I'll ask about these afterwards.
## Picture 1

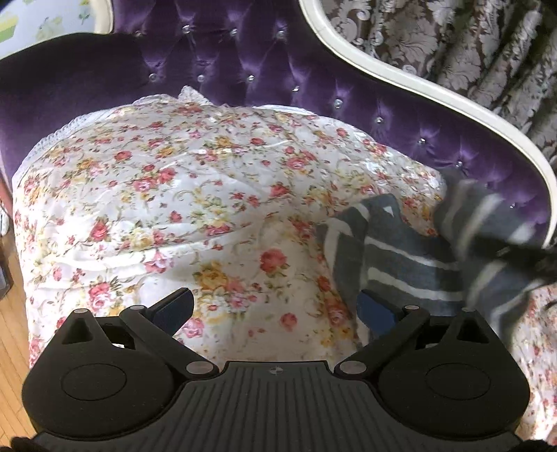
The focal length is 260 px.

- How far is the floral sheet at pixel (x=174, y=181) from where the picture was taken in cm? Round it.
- 27 cm.
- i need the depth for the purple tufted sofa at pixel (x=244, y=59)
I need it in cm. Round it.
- 44 cm.
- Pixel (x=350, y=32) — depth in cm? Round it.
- 40 cm.
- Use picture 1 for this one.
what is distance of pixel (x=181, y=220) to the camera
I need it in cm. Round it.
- 24 cm.
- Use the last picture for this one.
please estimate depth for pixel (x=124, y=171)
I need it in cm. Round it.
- 27 cm.
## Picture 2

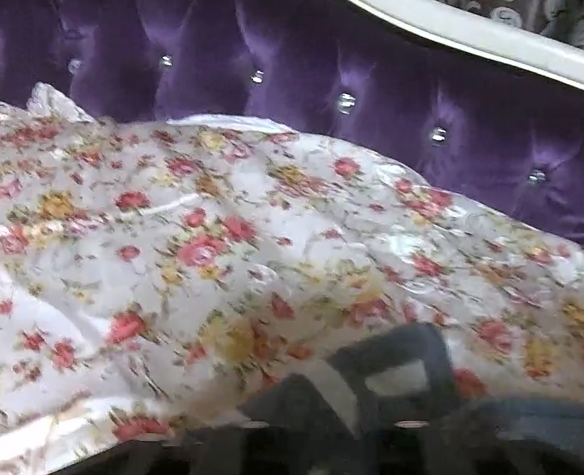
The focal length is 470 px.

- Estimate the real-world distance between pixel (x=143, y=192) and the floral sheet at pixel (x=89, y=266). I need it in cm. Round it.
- 9 cm.
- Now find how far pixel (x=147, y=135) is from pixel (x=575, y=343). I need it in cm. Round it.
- 37 cm.
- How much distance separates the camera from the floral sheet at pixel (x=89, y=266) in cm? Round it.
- 24 cm.
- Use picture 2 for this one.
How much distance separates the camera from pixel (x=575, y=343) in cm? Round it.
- 26 cm.
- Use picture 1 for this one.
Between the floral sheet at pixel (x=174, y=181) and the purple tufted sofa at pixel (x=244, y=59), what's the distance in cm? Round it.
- 34 cm.
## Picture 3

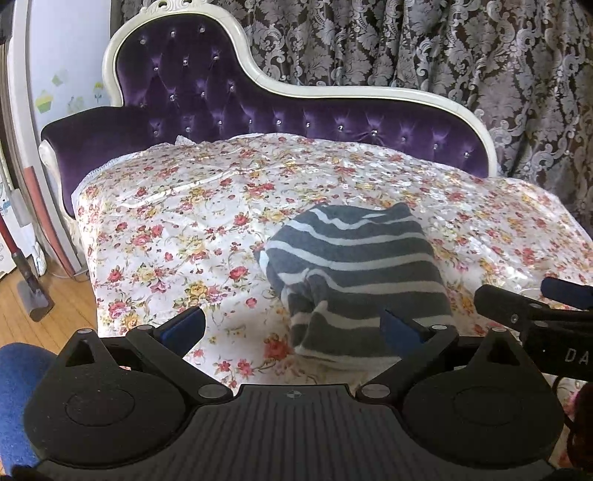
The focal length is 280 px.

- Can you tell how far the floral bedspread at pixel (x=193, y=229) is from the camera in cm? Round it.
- 39 cm.
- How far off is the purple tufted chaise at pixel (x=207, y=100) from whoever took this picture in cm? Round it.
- 75 cm.
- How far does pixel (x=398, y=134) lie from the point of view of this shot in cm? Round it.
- 68 cm.
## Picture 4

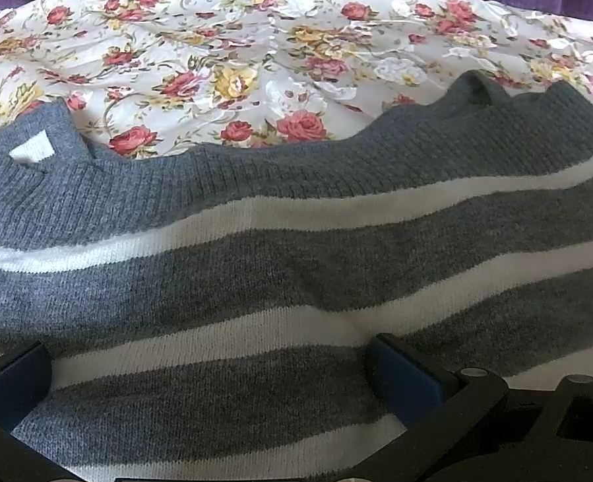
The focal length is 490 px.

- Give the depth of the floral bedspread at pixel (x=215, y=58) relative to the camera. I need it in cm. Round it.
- 26 cm.
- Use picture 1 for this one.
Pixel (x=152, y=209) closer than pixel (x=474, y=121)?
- Yes.
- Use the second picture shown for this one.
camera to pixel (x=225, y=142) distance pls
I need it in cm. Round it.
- 39 cm.
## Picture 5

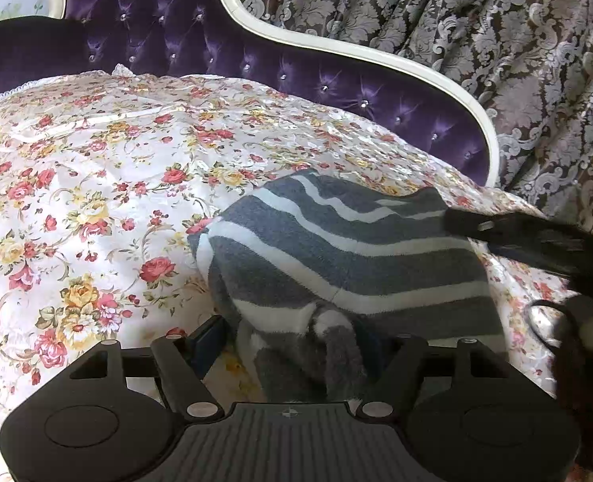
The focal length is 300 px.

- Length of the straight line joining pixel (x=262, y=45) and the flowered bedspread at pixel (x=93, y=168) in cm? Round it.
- 54 cm.
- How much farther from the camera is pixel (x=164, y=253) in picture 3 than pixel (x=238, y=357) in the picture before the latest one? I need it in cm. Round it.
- 24 cm.
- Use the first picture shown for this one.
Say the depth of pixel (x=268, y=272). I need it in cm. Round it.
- 22 cm.
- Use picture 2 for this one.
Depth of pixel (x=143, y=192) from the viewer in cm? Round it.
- 31 cm.
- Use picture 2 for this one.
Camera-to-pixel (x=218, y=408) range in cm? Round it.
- 18 cm.
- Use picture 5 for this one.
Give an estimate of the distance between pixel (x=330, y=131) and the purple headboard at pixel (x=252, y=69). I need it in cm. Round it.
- 30 cm.
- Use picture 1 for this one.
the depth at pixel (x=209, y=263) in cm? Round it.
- 22 cm.
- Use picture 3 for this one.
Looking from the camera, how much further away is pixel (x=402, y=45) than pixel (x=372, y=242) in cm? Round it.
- 23 cm.
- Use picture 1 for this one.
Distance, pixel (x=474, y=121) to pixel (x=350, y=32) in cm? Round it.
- 31 cm.
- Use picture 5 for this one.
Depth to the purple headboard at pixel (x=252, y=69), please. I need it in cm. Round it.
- 60 cm.
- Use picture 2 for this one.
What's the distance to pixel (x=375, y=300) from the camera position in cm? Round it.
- 25 cm.
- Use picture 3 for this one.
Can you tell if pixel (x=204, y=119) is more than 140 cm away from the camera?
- No.
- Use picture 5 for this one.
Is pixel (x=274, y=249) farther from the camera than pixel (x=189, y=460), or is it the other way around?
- Pixel (x=274, y=249).
